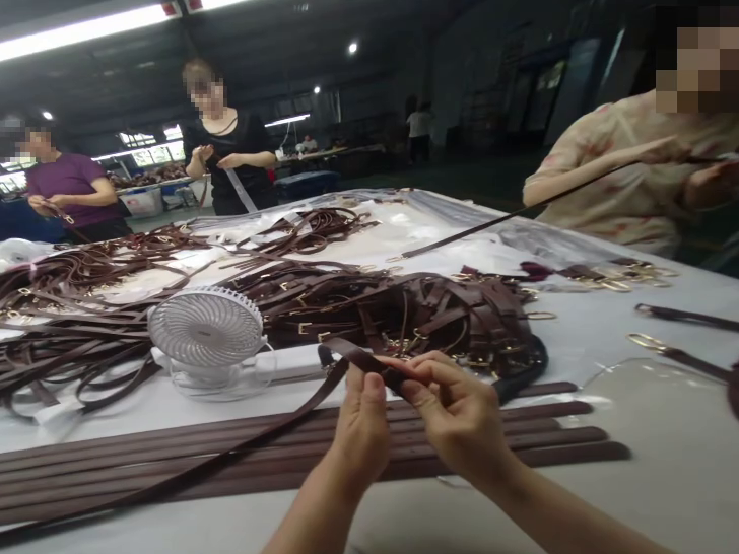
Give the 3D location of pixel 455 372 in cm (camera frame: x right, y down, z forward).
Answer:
(7.0, 10.9, 29.1)

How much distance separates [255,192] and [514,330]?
171.6 centimetres

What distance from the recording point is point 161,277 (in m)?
0.942

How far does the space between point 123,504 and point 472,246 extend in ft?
3.218

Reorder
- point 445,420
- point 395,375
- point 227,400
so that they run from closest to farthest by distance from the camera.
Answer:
1. point 445,420
2. point 395,375
3. point 227,400

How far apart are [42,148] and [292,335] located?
199.4cm

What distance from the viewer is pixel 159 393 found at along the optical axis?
425mm

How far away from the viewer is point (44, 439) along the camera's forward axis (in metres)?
0.322

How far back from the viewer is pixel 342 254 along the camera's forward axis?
1006 mm

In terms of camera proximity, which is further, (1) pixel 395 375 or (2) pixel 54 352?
(2) pixel 54 352

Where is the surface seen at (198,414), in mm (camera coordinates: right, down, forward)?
(-247, 271, 397)

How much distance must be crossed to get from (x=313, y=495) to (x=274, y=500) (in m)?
0.106

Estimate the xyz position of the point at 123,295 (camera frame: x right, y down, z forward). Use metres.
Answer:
(-0.718, 0.060, 0.794)

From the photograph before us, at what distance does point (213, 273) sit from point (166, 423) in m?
0.679

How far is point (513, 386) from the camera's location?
47.1cm

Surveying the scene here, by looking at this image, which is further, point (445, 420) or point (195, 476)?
point (195, 476)

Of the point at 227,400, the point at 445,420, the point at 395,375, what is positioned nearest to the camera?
the point at 445,420

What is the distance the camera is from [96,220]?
168.6 cm

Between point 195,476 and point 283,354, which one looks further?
point 283,354

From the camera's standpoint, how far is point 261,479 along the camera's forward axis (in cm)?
29.8

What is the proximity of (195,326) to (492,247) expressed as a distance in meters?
0.773

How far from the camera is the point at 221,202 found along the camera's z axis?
1791 millimetres

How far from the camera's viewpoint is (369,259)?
3.142ft
